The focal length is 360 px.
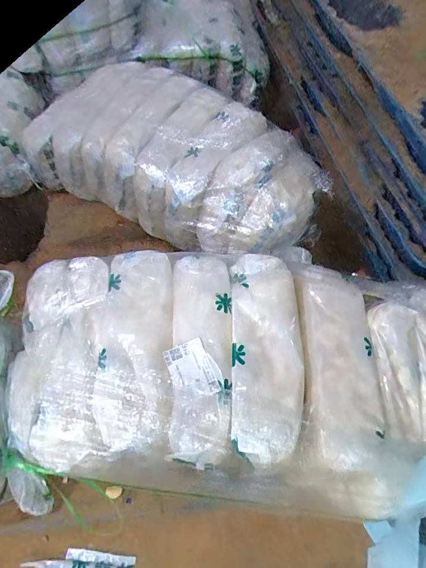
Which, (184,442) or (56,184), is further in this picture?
(56,184)

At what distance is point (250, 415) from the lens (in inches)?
15.55

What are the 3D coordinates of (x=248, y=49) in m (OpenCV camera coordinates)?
(0.095, -0.619, 0.955)

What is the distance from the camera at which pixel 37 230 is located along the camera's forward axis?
35.96 inches

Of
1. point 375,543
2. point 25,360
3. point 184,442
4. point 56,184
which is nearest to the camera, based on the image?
point 184,442

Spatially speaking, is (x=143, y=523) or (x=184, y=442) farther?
(x=143, y=523)

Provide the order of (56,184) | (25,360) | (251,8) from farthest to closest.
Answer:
(251,8) → (56,184) → (25,360)

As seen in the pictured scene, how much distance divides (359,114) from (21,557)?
1.01 m

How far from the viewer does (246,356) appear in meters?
0.43

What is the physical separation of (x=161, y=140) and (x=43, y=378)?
0.43 metres

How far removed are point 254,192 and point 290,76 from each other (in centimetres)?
57.0

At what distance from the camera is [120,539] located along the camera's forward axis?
623 mm

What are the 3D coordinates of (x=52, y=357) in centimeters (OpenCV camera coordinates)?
(-20.2, 9.2, 45.5)

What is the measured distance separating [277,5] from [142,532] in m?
1.29

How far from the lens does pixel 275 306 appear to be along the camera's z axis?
1.508ft

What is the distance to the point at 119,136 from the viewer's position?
63.4 centimetres

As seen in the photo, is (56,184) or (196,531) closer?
(196,531)

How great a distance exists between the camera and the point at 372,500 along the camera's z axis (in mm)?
438

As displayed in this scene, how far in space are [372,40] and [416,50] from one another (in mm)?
95

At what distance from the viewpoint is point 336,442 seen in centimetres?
39.9

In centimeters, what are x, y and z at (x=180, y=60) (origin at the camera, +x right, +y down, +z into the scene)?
(-8.0, -55.4, 89.8)

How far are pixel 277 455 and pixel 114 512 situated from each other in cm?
41.2

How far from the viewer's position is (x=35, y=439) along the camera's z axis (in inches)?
16.23
